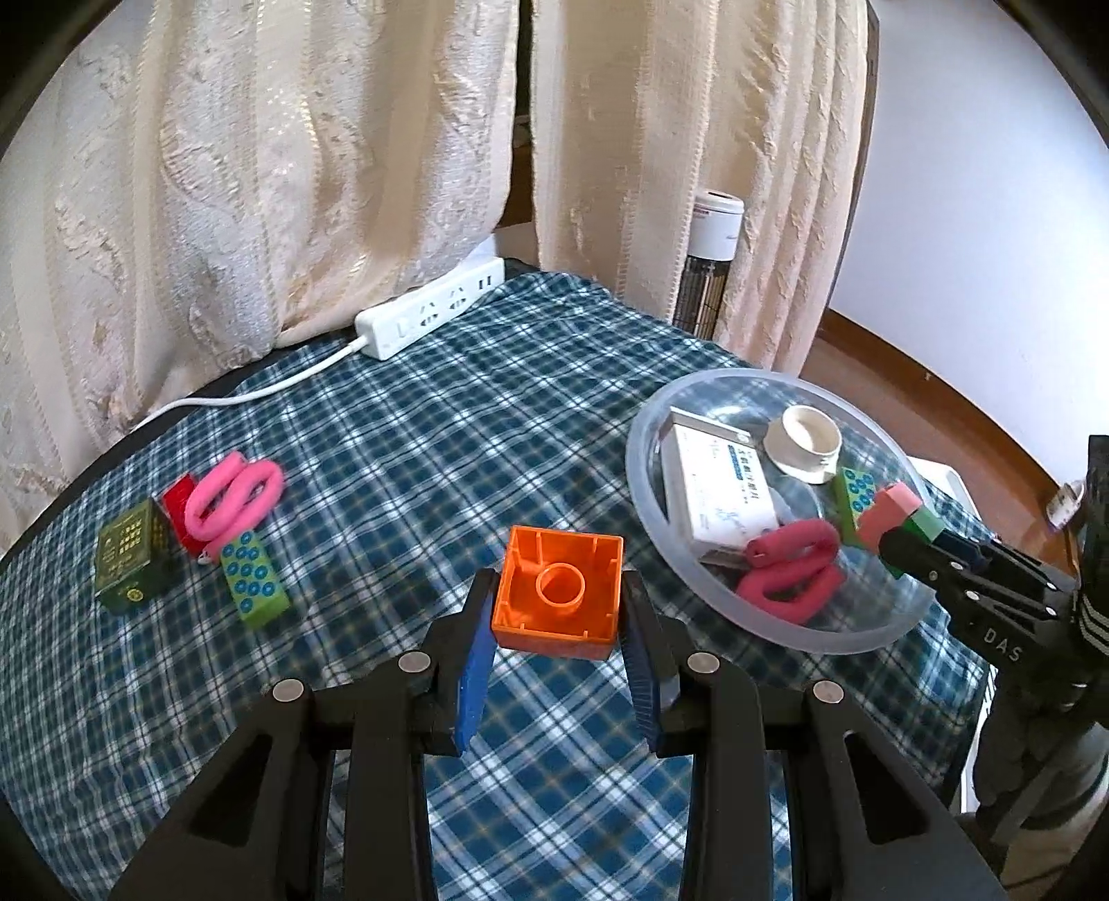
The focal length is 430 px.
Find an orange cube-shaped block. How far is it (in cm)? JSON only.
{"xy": [556, 605], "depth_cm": 10.1}
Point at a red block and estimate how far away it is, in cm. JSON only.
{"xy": [895, 502], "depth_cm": 16.7}
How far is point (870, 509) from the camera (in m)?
0.181
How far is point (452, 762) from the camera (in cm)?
15.1
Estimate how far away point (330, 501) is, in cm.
24.9
